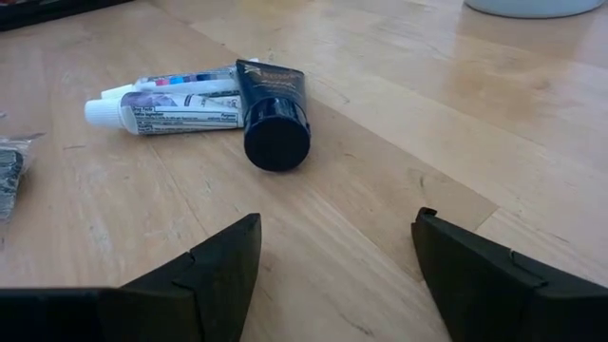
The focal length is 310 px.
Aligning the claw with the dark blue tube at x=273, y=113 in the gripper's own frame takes 0.024 m left and 0.034 m up.
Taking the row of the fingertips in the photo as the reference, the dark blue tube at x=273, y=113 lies above it.
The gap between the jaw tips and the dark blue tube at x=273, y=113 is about 0.053 m.
